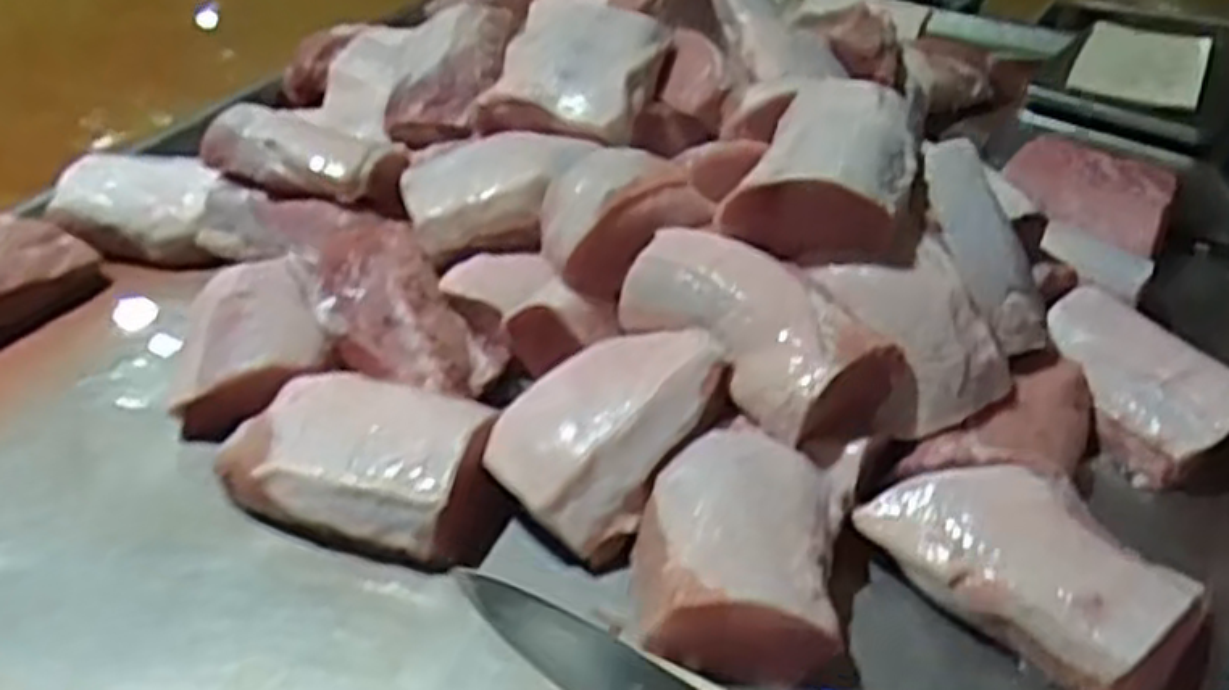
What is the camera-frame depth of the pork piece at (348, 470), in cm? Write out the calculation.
Opposite edges: (223, 442), (513, 512)
Physical span parallel to the image plane ≈ 21.2 cm
Span in the image = √((513 − 223)² + (512 − 442)²) = 298 px
Focal length ≈ 1140 px
Distance = focal length × physical span / span in the image = 1140 × 21.2 / 298 = 81.1 cm
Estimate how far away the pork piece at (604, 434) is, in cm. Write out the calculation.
Opposite edges: (702, 330), (557, 539)
Physical span parallel to the image plane ≈ 18.1 cm
Span in the image = √((702 − 557)² + (539 − 330)²) = 254 px
Distance = focal length × physical span / span in the image = 1140 × 18.1 / 254 = 81.2 cm
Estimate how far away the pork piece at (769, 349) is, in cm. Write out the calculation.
Opposite edges: (636, 257), (875, 429)
Physical span parallel to the image plane ≈ 20.9 cm
Span in the image = √((875 − 636)² + (429 − 257)²) = 294 px
Distance = focal length × physical span / span in the image = 1140 × 20.9 / 294 = 81.0 cm
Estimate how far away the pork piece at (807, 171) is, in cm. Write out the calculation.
Opposite edges: (721, 203), (909, 201)
Physical span parallel to the image plane ≈ 14.3 cm
Span in the image = √((909 − 721)² + (203 − 201)²) = 188 px
Distance = focal length × physical span / span in the image = 1140 × 14.3 / 188 = 86.7 cm
